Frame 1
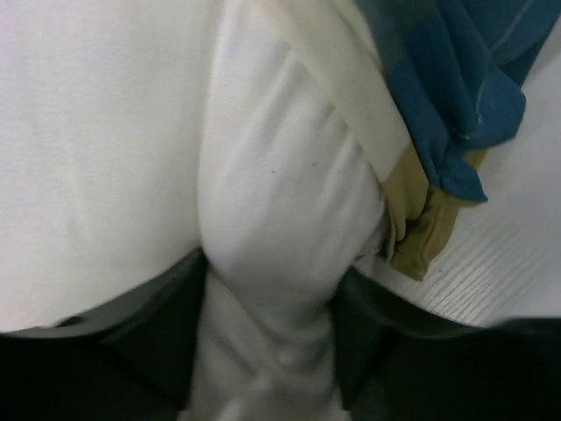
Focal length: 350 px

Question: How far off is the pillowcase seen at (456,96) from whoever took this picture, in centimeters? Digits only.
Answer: 11.9

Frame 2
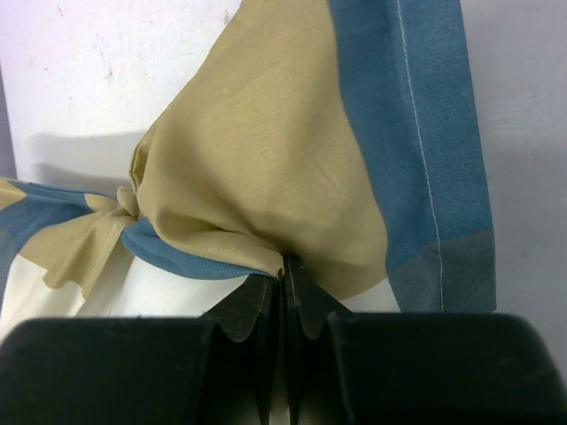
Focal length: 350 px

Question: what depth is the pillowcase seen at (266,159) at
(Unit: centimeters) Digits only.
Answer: 16.4

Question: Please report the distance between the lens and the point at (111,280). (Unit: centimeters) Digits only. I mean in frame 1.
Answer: 15.6

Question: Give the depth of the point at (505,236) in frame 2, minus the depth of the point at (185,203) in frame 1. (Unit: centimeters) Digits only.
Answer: 10.3

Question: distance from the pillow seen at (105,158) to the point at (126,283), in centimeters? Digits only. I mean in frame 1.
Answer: 5.6

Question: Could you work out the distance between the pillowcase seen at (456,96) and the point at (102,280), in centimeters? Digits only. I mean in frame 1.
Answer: 16.4

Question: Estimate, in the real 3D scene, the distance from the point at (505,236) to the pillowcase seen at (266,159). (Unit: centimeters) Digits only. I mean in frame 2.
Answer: 19.0

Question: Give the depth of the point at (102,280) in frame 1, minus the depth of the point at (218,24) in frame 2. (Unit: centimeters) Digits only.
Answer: -18.8

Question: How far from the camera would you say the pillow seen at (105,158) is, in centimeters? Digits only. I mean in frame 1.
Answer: 14.9

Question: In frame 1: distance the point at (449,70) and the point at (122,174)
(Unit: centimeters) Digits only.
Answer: 13.3

